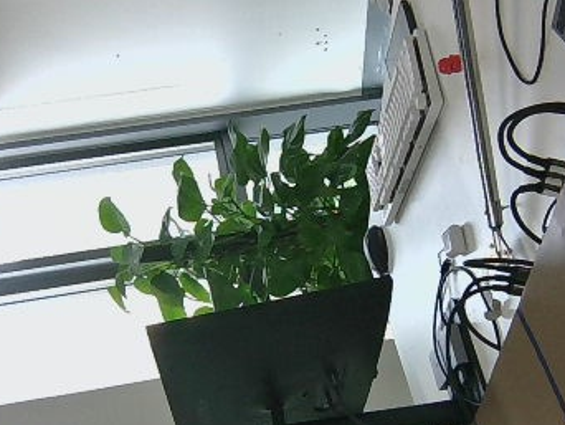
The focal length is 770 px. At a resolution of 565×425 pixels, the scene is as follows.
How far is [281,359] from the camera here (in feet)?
3.475

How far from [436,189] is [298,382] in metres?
0.366

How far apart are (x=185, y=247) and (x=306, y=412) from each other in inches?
77.64

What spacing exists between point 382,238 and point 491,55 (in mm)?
707

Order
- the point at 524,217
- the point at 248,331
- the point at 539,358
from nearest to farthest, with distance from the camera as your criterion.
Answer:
the point at 539,358 → the point at 524,217 → the point at 248,331

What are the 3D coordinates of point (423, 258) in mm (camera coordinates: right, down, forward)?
(242, 79, 1309)

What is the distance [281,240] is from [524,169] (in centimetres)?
240.4

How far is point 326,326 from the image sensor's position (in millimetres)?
1020

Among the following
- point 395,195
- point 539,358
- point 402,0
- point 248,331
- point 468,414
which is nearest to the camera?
point 539,358

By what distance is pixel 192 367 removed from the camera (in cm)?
101.9

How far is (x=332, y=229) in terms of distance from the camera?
9.828ft

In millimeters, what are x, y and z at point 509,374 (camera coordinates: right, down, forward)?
(234, 167, 781)

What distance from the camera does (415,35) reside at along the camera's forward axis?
1140 millimetres

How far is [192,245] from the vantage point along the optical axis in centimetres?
312.0

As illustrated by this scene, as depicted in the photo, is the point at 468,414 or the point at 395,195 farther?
the point at 395,195

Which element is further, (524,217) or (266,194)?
(266,194)

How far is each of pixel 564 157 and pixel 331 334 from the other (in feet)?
1.361

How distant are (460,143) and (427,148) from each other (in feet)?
0.519

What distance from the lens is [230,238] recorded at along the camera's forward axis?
3.140 meters

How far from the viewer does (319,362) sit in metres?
1.093

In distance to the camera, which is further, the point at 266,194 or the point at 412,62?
the point at 266,194

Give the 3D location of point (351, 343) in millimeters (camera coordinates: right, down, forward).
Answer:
(96, 184, 1070)

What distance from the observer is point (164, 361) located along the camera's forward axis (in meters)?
0.993
